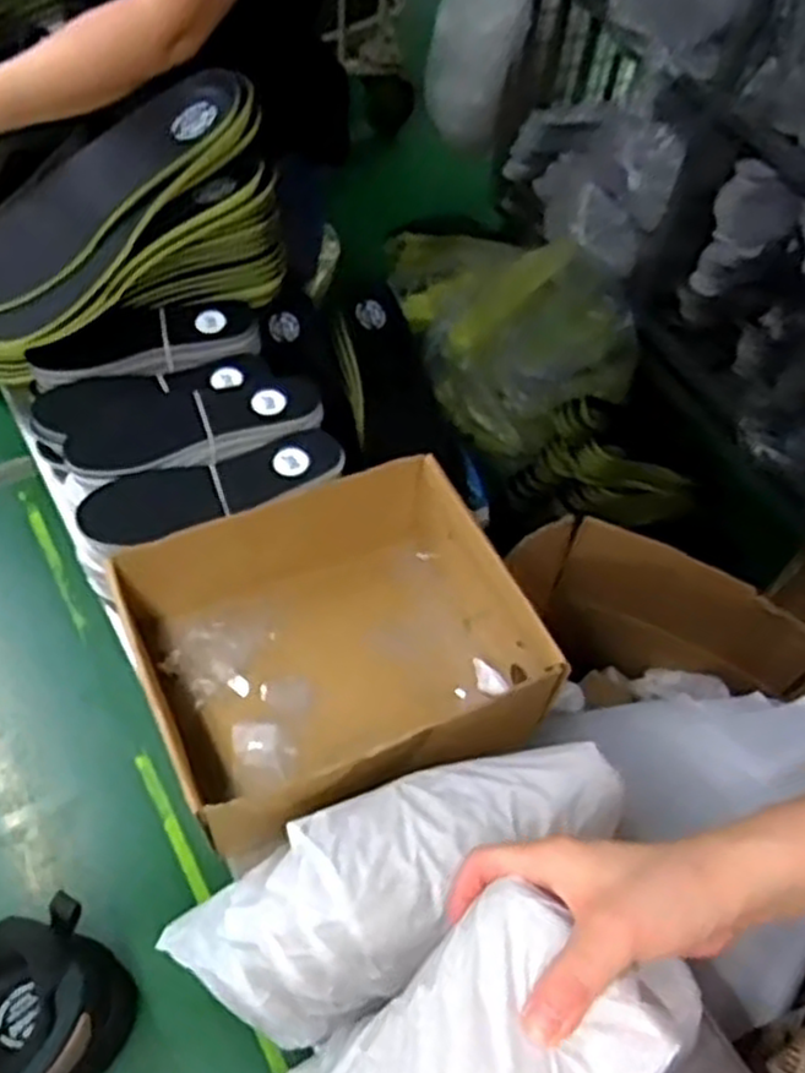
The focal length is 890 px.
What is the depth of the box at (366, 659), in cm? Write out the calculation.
Edges: (155, 720), (511, 573)
Real span ≈ 29.0 cm
Span in pixels = √((511 - 155)² + (720 - 573)²) = 385 px
Depth = focal length × real span / span in pixels = 890 × 29.0 / 385 = 67.0 cm
